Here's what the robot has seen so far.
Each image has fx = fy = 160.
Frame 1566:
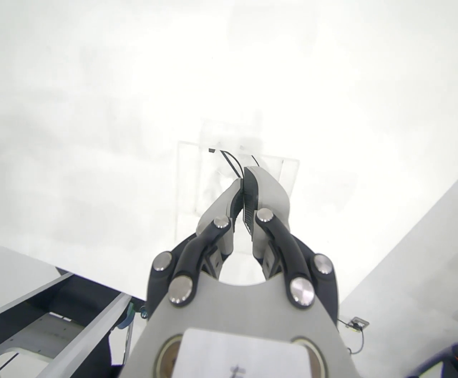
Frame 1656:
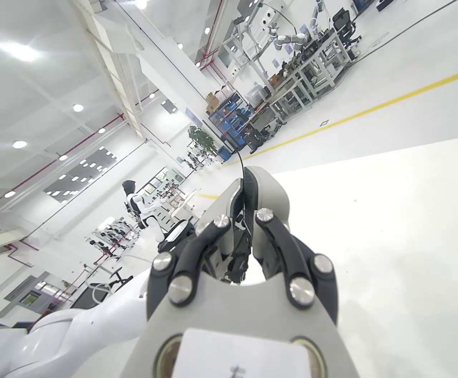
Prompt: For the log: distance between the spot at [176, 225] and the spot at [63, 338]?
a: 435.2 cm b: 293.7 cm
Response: b

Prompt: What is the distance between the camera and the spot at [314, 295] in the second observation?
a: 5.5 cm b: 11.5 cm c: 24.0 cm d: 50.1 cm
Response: a

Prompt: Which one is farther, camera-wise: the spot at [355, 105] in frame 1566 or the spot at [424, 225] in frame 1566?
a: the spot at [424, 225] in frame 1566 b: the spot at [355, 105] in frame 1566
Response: a

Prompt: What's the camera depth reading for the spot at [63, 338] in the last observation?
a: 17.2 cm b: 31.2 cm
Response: b

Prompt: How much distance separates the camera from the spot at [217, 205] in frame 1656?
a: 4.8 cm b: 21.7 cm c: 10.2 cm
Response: c

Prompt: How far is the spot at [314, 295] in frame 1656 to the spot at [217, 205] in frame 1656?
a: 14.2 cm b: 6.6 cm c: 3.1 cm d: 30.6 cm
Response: b

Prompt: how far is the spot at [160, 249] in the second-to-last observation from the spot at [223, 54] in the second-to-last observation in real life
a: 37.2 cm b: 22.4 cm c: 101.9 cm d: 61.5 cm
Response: b

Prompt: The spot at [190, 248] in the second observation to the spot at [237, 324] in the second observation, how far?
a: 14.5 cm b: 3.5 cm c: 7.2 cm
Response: b

